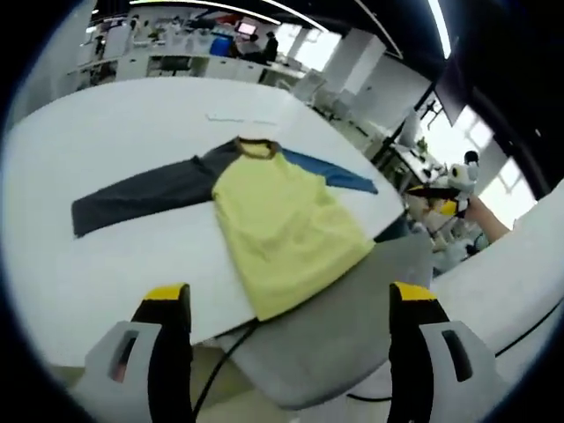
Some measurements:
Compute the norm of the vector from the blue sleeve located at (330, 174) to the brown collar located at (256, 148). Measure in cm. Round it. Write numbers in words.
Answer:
twenty-six centimetres
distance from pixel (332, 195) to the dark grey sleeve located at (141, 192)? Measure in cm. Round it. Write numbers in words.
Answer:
forty-nine centimetres
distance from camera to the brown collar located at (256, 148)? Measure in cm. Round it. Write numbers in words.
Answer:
fifty-three centimetres
